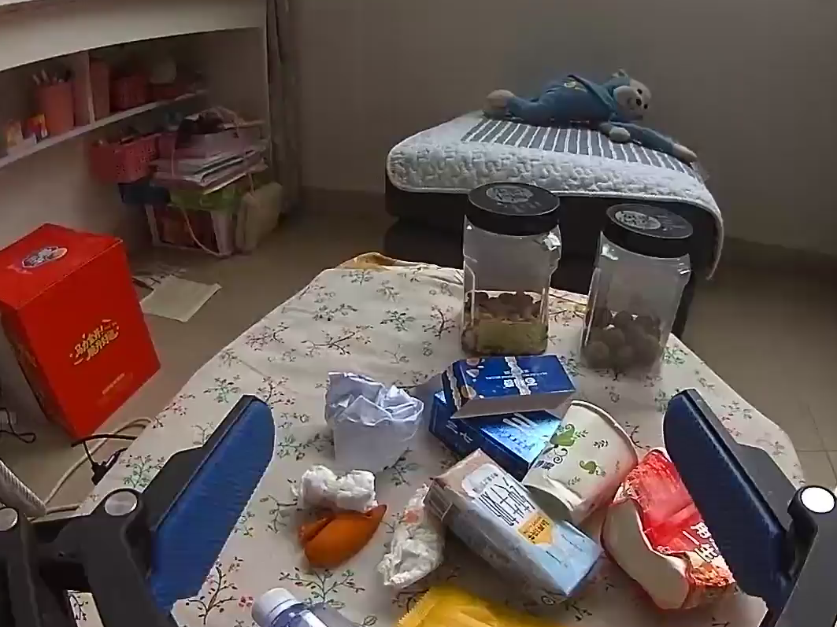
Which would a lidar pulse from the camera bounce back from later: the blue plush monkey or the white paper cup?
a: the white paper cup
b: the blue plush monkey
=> b
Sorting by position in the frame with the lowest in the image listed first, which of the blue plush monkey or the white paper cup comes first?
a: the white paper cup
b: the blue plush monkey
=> a
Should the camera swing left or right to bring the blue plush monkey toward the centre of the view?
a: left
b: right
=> b
